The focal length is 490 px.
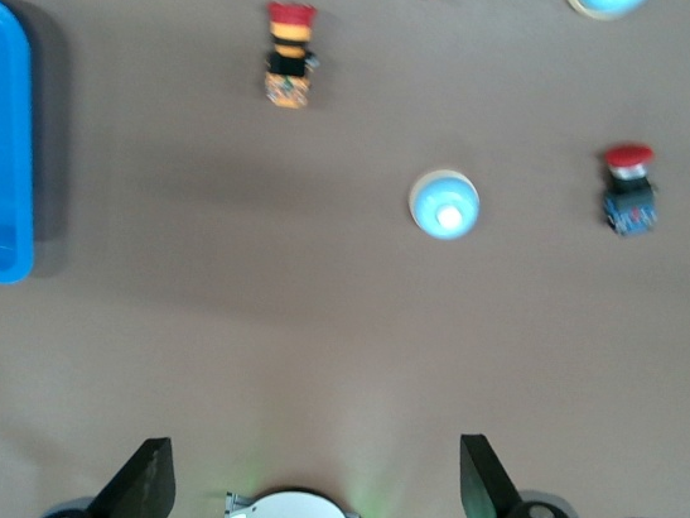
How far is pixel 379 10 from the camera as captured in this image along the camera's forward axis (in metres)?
0.400

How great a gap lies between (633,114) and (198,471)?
2.122ft

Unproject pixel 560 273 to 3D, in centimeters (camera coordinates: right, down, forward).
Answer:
(22.3, 1.5, 50.2)

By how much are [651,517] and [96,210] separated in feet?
2.650

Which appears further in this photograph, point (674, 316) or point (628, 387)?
point (628, 387)

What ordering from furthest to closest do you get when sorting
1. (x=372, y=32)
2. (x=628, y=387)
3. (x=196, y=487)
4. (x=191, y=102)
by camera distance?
(x=196, y=487)
(x=628, y=387)
(x=191, y=102)
(x=372, y=32)

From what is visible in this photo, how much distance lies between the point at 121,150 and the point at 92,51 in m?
0.086

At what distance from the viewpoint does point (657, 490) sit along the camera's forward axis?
0.640m

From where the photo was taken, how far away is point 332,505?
662mm

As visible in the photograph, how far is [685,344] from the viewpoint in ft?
1.763

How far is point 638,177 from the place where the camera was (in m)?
0.435

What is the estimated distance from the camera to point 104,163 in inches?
18.14

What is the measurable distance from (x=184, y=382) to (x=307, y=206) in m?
0.268

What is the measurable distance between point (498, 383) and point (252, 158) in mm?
374

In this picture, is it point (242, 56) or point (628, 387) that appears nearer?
point (242, 56)

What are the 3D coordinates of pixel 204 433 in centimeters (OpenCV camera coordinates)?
(-17.7, 22.1, 61.2)

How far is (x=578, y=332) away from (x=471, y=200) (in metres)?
0.218

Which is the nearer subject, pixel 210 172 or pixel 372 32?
pixel 372 32

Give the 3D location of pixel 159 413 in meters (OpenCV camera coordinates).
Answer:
(-0.229, 0.191, 0.599)

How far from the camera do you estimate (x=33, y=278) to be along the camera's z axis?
518mm

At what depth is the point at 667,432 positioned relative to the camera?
59.5 cm

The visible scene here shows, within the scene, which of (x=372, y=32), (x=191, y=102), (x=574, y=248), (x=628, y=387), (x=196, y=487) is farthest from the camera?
(x=196, y=487)

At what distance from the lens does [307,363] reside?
0.559 meters
